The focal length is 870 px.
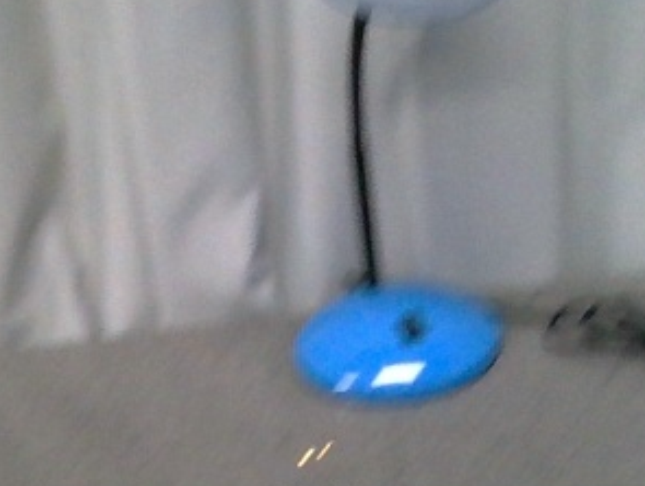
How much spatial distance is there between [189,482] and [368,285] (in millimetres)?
210

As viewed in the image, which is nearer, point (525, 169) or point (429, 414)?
point (429, 414)

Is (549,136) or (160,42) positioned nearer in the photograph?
(160,42)

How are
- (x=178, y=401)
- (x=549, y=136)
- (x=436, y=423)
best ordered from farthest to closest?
(x=549, y=136) > (x=178, y=401) > (x=436, y=423)

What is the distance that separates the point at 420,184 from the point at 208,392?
0.711ft

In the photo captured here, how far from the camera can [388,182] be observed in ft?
2.133

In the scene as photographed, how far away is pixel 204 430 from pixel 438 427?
148 millimetres

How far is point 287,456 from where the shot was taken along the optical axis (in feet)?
1.697

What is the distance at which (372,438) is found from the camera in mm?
524

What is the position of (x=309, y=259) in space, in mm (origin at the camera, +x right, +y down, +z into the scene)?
(-11, 13, 675)

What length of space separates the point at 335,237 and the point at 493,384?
171 millimetres

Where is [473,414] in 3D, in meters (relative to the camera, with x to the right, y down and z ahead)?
(0.091, 0.105, 0.536)

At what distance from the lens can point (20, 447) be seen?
1.834 ft

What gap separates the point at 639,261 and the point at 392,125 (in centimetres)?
22.0

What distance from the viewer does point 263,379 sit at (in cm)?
60.1

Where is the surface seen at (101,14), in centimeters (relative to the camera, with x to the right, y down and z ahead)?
(-15.2, -15.7, 59.8)

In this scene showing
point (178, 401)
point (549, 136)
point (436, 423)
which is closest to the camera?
point (436, 423)

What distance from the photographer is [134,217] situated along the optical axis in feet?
2.167

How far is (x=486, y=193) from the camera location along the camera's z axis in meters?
0.662

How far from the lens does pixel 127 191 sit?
653 millimetres

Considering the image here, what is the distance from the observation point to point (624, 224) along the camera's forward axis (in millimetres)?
681

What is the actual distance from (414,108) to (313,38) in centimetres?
8.7
